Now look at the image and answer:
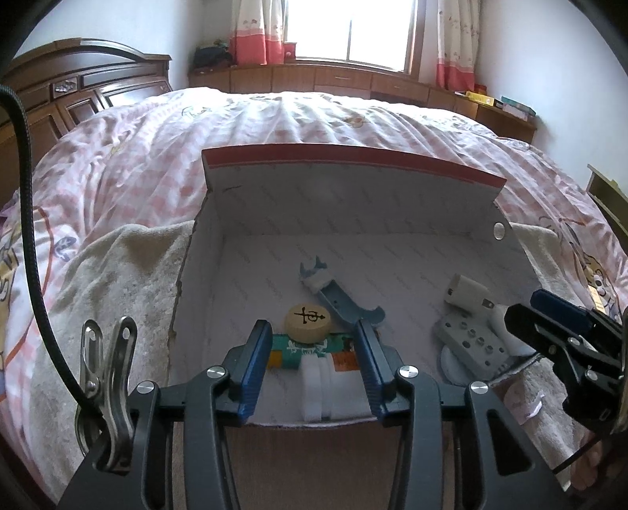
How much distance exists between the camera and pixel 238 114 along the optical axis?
1.503ft

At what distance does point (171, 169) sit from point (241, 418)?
34.2 centimetres

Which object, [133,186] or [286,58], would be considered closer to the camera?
[133,186]

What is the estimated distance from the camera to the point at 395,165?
17.7cm

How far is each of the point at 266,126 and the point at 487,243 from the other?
0.393 metres

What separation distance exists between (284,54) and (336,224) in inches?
101.87

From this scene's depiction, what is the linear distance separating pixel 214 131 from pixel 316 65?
1.963 m

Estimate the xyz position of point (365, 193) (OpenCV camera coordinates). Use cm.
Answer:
(4.3, -5.2, 19.8)

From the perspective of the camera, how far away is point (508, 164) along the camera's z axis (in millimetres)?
419

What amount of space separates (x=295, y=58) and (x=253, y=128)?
2357mm

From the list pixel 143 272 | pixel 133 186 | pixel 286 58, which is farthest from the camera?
pixel 286 58

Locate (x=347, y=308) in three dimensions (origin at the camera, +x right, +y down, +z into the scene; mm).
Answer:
(23, 37, 167)

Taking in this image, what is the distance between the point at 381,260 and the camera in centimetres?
21.3

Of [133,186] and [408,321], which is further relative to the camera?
[133,186]

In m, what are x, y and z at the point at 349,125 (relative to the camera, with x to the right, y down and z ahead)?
(0.067, -0.246, 0.411)

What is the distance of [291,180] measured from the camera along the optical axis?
18.2cm

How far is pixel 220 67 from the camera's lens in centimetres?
158.7

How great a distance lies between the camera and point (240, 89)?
1.765 metres

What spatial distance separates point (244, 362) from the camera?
0.081m

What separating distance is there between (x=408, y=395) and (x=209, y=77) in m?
2.481

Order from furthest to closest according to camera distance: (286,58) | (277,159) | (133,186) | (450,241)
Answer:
1. (286,58)
2. (133,186)
3. (450,241)
4. (277,159)

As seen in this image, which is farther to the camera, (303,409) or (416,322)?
(416,322)

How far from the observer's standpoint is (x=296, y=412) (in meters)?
0.128
